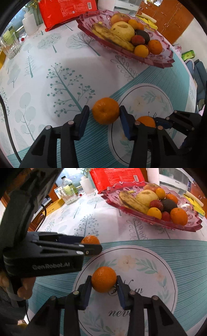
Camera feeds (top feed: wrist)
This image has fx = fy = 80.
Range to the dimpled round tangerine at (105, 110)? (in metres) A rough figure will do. 0.10 metres
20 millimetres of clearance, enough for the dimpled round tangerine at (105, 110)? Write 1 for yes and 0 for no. 0
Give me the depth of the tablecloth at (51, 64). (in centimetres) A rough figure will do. 15 centimetres
